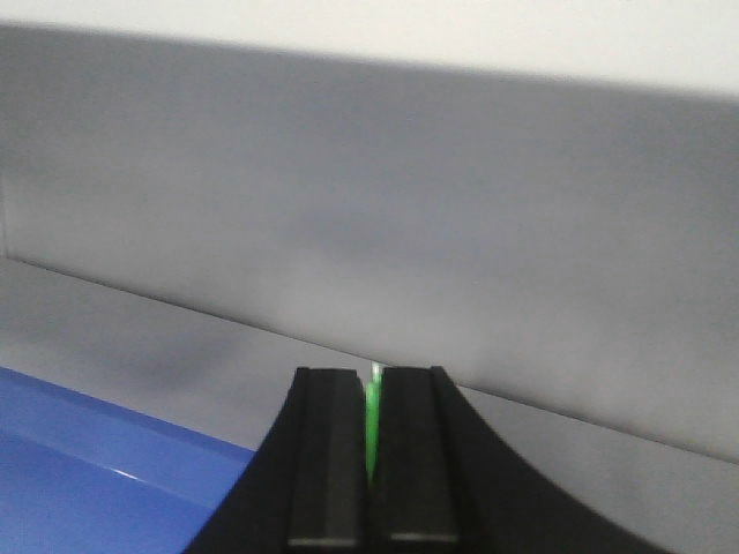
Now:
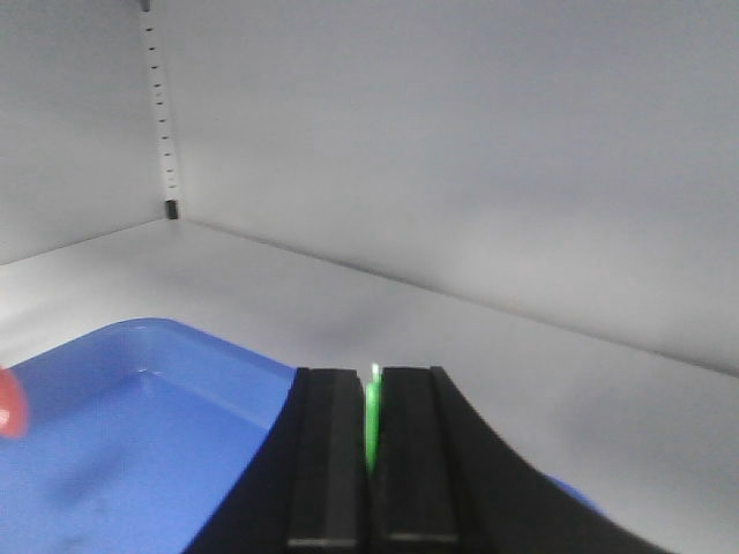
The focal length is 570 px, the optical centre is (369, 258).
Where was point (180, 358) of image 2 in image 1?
[9, 405]
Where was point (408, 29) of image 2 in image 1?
[233, 99]
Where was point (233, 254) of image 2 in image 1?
[56, 296]
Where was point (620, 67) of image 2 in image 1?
[402, 151]
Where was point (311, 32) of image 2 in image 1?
[141, 90]
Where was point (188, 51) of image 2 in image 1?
[7, 91]
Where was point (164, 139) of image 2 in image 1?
out of view
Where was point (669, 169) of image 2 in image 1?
[438, 229]
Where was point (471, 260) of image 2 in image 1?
[292, 299]
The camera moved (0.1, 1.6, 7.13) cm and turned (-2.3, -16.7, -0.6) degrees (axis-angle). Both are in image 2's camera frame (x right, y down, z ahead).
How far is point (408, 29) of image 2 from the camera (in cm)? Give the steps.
In image 1: (233, 99)
Lens distortion: small
Corrected for the turn = (233, 99) rotated by (2.3, 16.7, 0.6) degrees = (403, 78)
Disparity in y = 78 − 29 = 49 px
Pixels from centre = 78 − 258 = -180 px
Depth = (focal length × move down − pixels from centre × move ahead) / disparity = (570 × 1.6 − (-180) × 7.13) / 49 = (912 − (-1283.4)) / 49 = 2195.4 / 49 = 44.8 cm
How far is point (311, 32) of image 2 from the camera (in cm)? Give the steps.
In image 1: (141, 90)
Lens distortion: small
Corrected for the turn = (141, 90) rotated by (2.3, 16.7, 0.6) degrees = (318, 76)
Disparity in y = 76 − 32 = 44 px
Pixels from centre = 76 − 258 = -182 px
Depth = (focal length × move down − pixels from centre × move ahead) / disparity = (570 × 1.6 − (-182) × 7.13) / 44 = (912 − (-1297.66)) / 44 = 2209.66 / 44 = 50.2 cm
